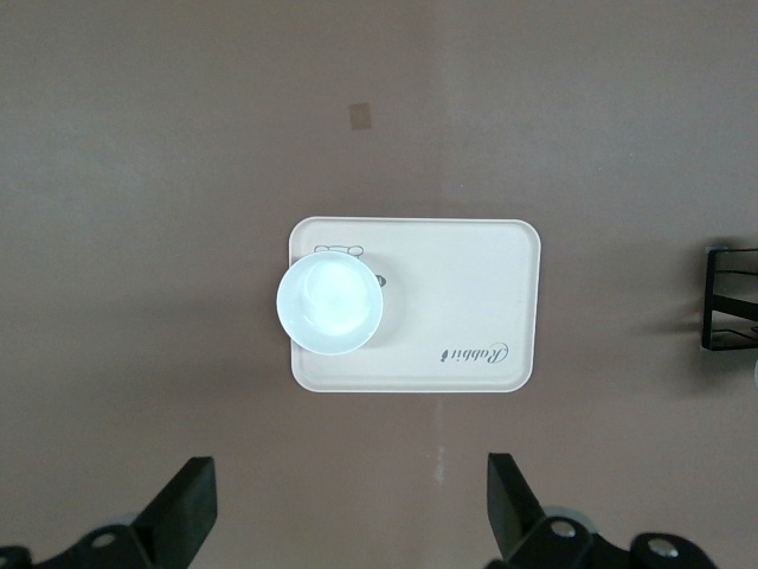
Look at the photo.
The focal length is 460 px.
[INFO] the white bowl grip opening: 11.9 cm.
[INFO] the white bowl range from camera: 55.2 cm.
